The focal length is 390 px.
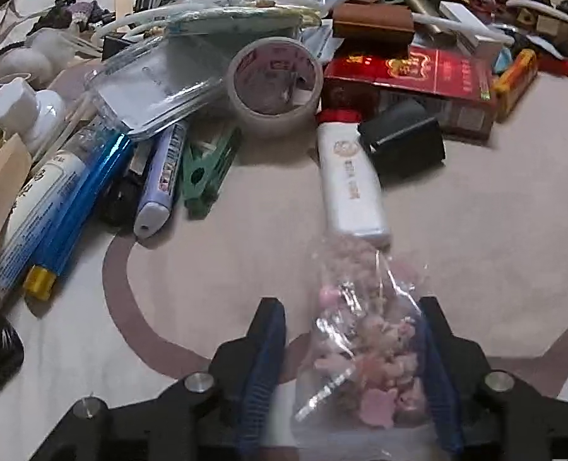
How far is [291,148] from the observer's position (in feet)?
0.585

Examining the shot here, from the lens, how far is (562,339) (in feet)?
0.333

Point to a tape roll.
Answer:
(277,87)

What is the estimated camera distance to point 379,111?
0.175m

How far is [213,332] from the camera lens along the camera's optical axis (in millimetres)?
125

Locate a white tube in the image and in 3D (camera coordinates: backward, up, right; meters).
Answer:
(349, 181), at (-0.149, 0.019, 0.026)

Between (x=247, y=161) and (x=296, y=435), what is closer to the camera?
(x=296, y=435)

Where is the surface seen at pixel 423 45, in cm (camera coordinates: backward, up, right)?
(-21.7, 12.0, 8.7)

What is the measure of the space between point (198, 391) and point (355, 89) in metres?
0.148

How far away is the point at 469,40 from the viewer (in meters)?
0.191

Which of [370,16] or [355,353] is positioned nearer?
[355,353]

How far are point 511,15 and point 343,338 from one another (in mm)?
276

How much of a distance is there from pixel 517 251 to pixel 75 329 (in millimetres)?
167

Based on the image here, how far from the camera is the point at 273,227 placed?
151 mm

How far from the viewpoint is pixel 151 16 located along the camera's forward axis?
0.595 feet

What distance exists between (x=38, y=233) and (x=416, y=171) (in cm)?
16.6

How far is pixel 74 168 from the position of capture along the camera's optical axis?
159 millimetres

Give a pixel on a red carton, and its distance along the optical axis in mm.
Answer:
[413,81], 169 mm

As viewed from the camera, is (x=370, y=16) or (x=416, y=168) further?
(x=370, y=16)

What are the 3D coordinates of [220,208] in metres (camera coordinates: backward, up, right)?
(-0.161, 0.009, -0.027)
